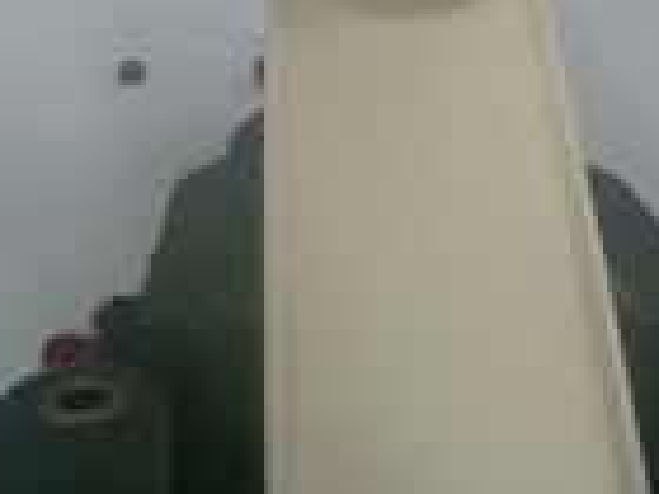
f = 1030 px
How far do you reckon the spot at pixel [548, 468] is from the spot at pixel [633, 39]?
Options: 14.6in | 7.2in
7.2in
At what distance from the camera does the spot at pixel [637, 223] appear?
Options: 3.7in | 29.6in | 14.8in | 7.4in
3.7in
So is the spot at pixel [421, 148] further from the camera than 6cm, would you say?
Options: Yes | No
Yes
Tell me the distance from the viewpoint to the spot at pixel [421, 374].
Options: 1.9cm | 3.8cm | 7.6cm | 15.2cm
7.6cm
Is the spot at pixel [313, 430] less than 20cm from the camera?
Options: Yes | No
Yes
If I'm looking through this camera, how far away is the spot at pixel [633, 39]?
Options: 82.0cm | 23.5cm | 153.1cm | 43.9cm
23.5cm
